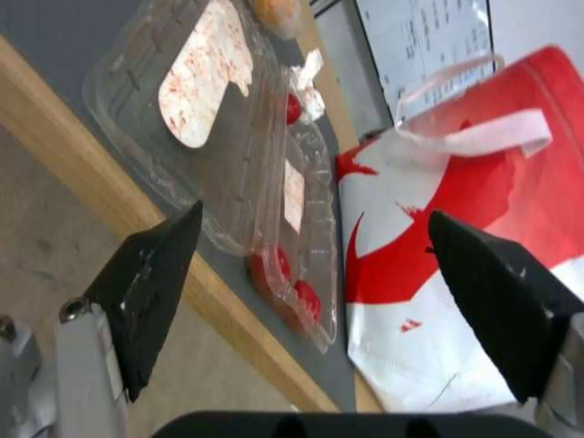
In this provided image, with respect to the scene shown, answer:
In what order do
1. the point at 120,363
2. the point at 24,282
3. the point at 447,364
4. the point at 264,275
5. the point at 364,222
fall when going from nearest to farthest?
the point at 120,363 → the point at 264,275 → the point at 447,364 → the point at 364,222 → the point at 24,282

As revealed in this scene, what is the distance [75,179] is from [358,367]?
296mm

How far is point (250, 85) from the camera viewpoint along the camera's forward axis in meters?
0.266

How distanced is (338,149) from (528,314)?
20.59 inches

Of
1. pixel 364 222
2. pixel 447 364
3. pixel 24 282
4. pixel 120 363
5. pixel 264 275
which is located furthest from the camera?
pixel 24 282

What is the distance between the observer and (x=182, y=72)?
0.185 m

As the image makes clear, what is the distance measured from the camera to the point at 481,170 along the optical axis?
29.2 centimetres

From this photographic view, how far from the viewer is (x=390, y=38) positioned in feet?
9.314

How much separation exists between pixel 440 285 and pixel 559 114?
151 mm

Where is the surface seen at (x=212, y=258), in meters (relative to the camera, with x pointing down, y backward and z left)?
(0.017, -0.170, 0.046)

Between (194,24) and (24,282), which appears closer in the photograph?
(194,24)

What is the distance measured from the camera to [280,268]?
0.201 meters

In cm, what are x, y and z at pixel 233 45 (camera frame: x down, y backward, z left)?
(-11.1, -25.2, 4.9)

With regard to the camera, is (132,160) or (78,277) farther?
(78,277)

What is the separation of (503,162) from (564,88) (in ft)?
0.209

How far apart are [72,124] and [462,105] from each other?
0.369 meters

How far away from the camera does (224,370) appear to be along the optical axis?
113.4 cm

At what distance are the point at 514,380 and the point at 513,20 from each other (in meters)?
2.923

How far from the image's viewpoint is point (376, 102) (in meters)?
3.465

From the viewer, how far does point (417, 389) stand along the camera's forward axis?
33.6 centimetres

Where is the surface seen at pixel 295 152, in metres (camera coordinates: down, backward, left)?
(-0.056, -0.331, -0.004)

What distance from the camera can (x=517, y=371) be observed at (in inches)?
3.16

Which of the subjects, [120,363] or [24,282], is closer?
[120,363]
